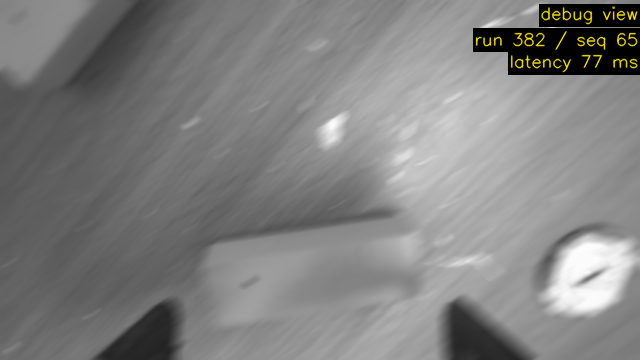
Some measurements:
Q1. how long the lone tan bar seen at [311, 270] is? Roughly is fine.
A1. about 75 mm

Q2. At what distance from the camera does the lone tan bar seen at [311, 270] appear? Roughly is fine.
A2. about 97 mm

